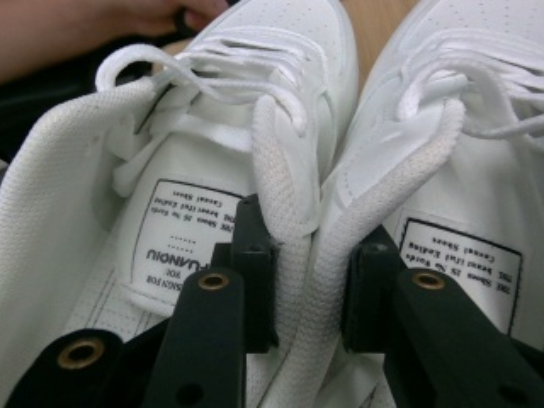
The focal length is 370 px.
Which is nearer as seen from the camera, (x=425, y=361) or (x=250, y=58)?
(x=425, y=361)

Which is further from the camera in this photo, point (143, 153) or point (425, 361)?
point (143, 153)

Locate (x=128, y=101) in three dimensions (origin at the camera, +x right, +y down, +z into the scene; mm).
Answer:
(-37, -27, 96)

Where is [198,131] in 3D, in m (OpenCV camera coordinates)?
(-0.027, -0.026, 0.134)

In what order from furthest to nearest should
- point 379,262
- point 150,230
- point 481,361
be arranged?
point 150,230 > point 379,262 > point 481,361

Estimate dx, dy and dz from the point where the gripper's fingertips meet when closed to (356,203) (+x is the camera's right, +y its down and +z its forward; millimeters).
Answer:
(12, -7, -25)

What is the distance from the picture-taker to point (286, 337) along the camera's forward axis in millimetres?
88

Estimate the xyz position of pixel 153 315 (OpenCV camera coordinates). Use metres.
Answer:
(-0.040, 0.037, 0.123)

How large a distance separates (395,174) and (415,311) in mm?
34

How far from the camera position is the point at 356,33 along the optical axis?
0.438 meters

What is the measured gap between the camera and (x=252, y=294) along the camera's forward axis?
0.262ft

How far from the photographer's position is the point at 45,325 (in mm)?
111

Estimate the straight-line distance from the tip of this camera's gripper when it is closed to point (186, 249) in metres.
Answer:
0.037

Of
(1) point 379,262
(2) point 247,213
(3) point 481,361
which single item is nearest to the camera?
(3) point 481,361

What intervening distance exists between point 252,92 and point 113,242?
0.256ft

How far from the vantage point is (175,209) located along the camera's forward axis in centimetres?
12.7

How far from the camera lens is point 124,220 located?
13.5 cm

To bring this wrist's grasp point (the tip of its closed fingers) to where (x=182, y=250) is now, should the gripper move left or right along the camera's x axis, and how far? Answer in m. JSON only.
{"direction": "left", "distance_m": 0.037}

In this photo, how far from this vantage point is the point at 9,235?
0.084m

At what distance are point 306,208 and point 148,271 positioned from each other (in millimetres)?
59

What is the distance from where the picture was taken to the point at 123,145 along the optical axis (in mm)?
117

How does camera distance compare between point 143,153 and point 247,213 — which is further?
point 143,153

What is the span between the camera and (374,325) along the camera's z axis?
80 millimetres

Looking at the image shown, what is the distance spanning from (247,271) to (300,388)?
3.2 centimetres

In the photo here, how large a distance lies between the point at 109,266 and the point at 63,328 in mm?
25

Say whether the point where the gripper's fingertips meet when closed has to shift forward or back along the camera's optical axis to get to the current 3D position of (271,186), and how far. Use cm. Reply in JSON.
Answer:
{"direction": "back", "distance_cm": 2.4}

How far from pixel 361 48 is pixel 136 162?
36.7 cm
